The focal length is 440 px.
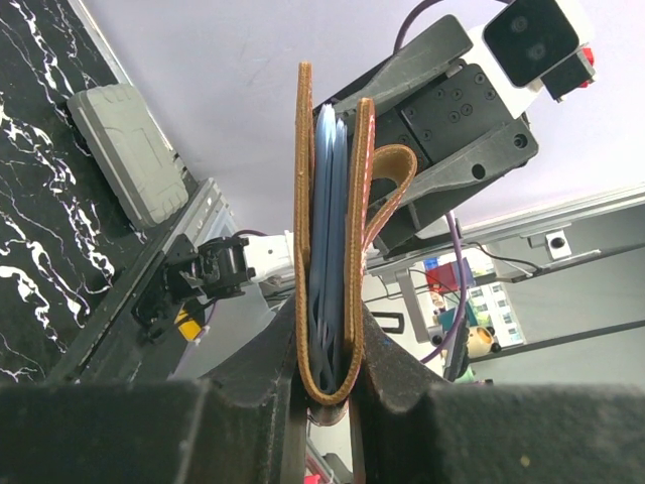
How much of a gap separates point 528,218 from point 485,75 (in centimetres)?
71.8

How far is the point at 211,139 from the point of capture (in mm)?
863

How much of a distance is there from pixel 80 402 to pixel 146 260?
67.4 centimetres

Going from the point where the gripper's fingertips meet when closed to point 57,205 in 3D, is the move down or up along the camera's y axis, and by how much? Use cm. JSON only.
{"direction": "up", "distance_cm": 6.4}

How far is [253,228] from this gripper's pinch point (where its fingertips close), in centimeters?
84.8

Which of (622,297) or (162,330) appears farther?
(622,297)

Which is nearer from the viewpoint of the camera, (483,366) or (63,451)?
(63,451)

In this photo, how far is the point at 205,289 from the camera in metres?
0.636

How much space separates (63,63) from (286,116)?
363mm

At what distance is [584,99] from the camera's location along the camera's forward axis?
75.9 cm

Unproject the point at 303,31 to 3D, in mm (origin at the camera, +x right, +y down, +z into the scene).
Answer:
(-31, -355, 737)

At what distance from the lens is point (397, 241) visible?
241mm

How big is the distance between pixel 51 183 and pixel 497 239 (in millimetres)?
777

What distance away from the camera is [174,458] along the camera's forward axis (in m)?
0.030

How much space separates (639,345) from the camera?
8.964 ft

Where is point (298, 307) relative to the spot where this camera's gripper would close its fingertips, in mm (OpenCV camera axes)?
(-6, -5, -54)

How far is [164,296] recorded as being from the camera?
2.172ft

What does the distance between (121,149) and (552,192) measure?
0.788 metres

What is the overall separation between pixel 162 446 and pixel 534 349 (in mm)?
3295

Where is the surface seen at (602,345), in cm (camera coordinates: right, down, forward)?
(184.7, 68.2, 279.8)

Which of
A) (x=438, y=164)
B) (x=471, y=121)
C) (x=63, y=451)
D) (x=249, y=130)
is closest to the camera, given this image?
(x=63, y=451)

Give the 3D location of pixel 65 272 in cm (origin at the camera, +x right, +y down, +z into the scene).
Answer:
(-30.3, 3.6, 51.7)

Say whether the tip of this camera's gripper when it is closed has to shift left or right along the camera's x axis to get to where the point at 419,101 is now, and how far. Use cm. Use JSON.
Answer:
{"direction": "right", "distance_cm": 5.3}

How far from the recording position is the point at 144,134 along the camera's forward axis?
0.664m

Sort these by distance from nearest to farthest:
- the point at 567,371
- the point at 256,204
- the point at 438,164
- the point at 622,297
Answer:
the point at 438,164
the point at 256,204
the point at 567,371
the point at 622,297

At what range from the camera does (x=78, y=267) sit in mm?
536

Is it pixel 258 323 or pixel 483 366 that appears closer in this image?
pixel 258 323
